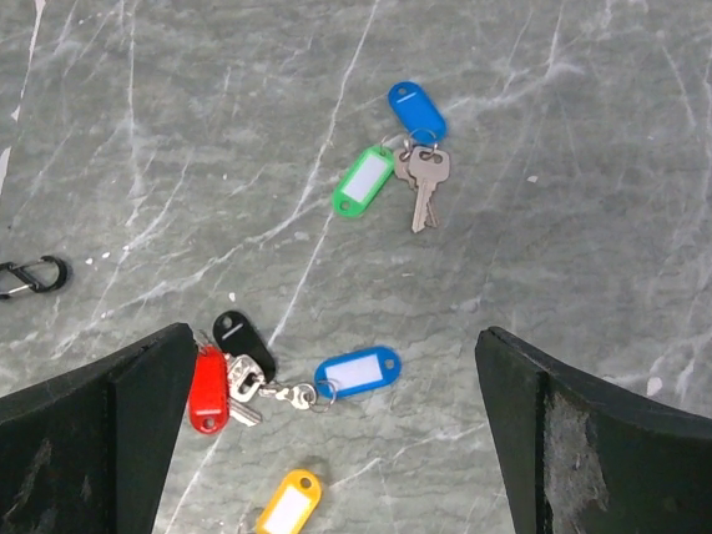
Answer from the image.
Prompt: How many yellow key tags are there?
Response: There is one yellow key tag.

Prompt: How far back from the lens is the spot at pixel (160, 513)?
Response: That's 27 cm.

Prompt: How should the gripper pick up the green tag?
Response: Pinch it gently by its sides.

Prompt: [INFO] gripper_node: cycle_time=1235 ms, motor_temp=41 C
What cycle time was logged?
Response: The logged cycle time was 1235 ms.

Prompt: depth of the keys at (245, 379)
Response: Roughly 28 cm from the viewpoint.

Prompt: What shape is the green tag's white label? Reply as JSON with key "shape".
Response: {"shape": "rectangle"}

